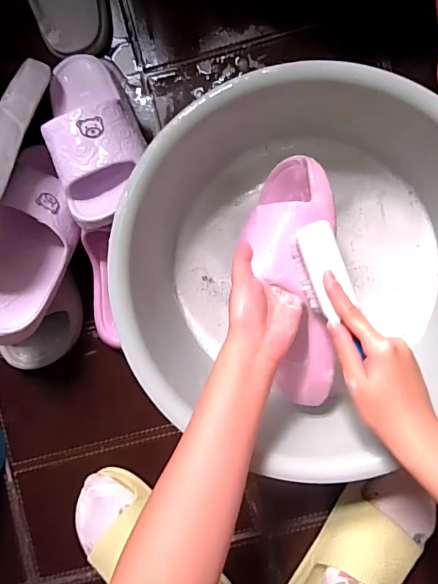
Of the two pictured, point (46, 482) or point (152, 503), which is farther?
point (46, 482)

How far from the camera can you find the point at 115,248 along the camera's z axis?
0.416 m

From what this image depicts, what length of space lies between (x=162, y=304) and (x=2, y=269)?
17.6 centimetres

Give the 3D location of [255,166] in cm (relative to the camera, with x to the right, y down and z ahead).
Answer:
(4.6, -15.7, 51.9)

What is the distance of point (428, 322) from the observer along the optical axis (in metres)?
0.498

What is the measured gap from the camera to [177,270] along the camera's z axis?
0.527 metres

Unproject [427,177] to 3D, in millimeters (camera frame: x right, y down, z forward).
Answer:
(245, -135, 478)

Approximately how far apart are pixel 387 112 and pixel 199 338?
1.146ft

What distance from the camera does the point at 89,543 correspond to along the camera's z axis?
57.6cm

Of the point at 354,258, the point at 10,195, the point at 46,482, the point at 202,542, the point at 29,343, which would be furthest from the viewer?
the point at 46,482

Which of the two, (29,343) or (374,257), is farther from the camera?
(29,343)

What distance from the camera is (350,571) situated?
50.1 cm

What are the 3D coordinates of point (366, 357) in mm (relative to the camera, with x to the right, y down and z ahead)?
(125, 54, 361)

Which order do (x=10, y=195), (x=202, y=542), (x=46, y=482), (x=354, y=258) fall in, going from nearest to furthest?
(x=202, y=542), (x=10, y=195), (x=354, y=258), (x=46, y=482)

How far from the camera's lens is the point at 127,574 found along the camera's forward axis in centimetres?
33.3

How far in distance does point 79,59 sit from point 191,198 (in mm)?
230

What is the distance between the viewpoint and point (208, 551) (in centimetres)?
33.7

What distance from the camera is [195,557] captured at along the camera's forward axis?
331mm

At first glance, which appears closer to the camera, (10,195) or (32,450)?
(10,195)

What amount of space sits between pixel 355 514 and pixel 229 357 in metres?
0.300

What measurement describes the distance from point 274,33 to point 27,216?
38.5 centimetres

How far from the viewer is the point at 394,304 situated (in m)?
0.504

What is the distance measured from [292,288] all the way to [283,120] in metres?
0.220
